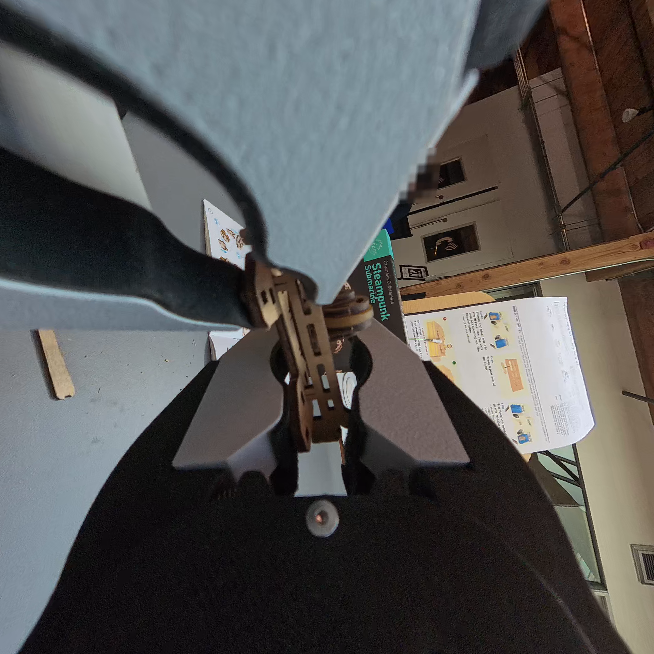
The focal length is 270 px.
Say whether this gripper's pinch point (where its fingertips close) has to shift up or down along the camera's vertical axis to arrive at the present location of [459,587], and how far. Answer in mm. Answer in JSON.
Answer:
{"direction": "down", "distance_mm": 53}

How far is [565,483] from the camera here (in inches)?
140.90

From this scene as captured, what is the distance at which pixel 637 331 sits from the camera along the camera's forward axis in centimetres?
316.6

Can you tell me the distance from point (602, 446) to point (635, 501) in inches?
25.83

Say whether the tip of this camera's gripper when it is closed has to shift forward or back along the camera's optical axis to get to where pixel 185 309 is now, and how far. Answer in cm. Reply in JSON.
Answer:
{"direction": "back", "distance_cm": 10.4}

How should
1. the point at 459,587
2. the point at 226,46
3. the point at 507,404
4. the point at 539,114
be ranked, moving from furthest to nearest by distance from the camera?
the point at 539,114 > the point at 507,404 > the point at 459,587 > the point at 226,46

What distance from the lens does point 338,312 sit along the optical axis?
8.5 centimetres

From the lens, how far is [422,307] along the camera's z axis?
0.539m

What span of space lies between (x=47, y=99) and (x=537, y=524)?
0.111 meters

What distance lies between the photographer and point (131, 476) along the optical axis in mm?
60

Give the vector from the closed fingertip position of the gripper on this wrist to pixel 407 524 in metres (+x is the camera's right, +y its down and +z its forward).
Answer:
(0.016, 0.049, -0.104)

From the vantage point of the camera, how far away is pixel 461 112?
176.04 inches

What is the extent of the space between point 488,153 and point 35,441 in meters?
5.641

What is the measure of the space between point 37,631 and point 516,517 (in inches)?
3.22

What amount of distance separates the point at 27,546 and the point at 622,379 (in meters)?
4.770

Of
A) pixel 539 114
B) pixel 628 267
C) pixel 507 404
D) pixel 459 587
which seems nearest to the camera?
pixel 459 587

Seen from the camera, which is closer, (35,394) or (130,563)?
(130,563)

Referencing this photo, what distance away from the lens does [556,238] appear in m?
3.901

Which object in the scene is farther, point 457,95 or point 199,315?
point 199,315

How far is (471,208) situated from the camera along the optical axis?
4352mm

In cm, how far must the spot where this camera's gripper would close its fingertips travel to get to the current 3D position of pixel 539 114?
561.9

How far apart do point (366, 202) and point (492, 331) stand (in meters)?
0.582

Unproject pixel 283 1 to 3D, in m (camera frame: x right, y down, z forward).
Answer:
(-0.003, -0.023, 0.019)

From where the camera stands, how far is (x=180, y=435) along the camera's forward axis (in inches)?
2.73

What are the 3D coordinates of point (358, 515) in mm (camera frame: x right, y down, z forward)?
(6, 35, 50)

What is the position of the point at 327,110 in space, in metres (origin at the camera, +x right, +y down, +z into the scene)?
(0.000, -0.020, 0.026)

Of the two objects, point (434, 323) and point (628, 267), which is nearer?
point (434, 323)
